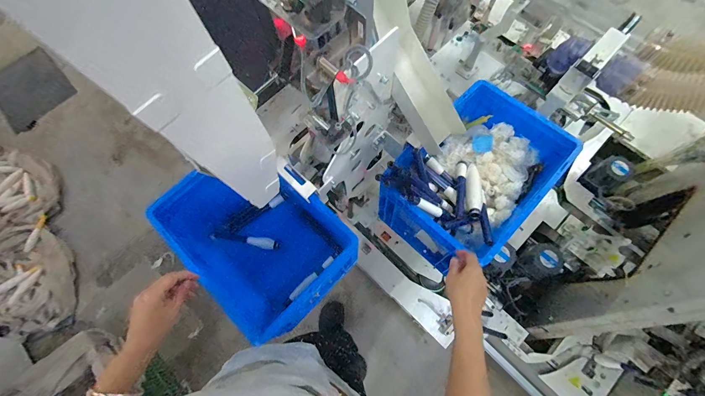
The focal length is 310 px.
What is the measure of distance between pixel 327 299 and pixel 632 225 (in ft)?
4.263

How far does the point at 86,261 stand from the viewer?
1558 millimetres

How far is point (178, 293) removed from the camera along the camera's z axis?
1.588 feet

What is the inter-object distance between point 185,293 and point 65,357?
35.40 inches

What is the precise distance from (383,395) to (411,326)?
295 mm

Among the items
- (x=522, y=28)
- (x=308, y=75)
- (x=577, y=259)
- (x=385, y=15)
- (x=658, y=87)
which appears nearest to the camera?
(x=308, y=75)

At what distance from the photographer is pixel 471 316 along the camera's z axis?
471 millimetres

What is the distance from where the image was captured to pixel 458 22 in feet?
4.775

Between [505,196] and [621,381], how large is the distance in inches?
33.68

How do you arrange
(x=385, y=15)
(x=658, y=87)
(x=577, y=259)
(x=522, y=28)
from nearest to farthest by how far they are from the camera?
1. (x=385, y=15)
2. (x=658, y=87)
3. (x=577, y=259)
4. (x=522, y=28)

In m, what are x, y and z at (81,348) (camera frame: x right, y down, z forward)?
(-0.894, 0.496, 1.011)

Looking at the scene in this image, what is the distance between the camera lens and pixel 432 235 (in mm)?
801

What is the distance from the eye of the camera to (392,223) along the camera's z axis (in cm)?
87.3

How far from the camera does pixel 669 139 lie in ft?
4.413

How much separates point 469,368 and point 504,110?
646mm

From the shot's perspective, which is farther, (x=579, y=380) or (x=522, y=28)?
(x=522, y=28)

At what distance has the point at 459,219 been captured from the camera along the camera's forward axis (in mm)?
714

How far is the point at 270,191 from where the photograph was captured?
1.831 feet

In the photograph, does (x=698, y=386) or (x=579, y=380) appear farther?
(x=579, y=380)

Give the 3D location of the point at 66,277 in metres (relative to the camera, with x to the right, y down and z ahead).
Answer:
(-1.397, 0.386, 1.497)

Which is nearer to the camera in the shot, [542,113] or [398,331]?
[542,113]

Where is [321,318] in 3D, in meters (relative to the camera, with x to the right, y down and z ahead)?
(-0.133, 0.518, 1.323)

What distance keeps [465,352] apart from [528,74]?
83.8cm
